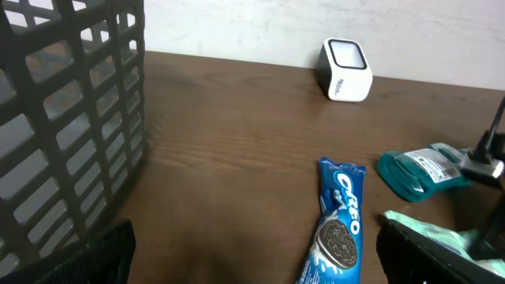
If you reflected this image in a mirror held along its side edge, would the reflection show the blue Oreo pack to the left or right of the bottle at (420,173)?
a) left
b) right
b) right
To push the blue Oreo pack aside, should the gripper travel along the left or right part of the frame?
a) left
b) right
b) right
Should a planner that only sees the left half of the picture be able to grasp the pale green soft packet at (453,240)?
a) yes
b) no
b) no
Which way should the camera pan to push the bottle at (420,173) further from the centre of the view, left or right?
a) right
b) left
b) left
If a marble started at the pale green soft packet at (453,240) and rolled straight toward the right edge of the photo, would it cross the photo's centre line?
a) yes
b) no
b) no
